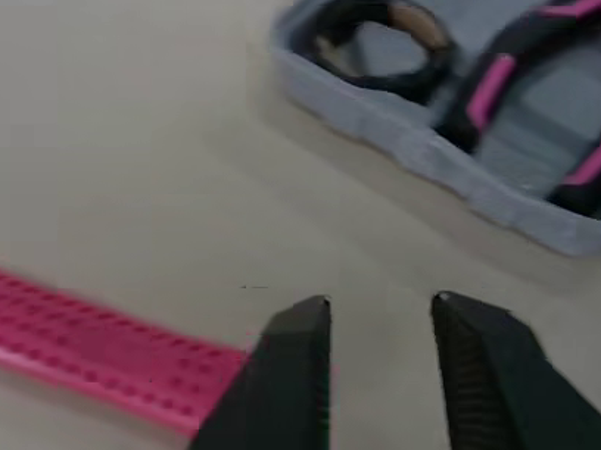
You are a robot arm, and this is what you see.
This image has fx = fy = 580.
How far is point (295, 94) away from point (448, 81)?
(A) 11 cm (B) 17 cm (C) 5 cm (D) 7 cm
(C) 5 cm
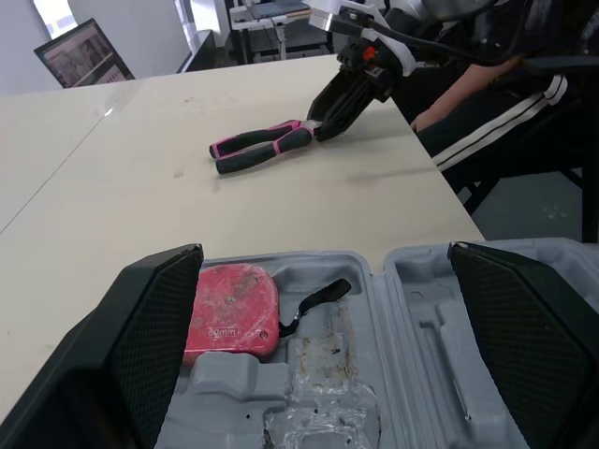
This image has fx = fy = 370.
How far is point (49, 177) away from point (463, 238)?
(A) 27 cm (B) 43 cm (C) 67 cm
(B) 43 cm
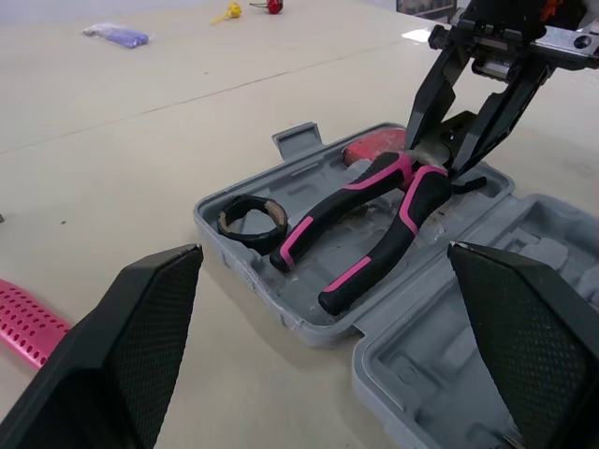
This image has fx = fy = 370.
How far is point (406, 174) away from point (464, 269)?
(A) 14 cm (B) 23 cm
(A) 14 cm
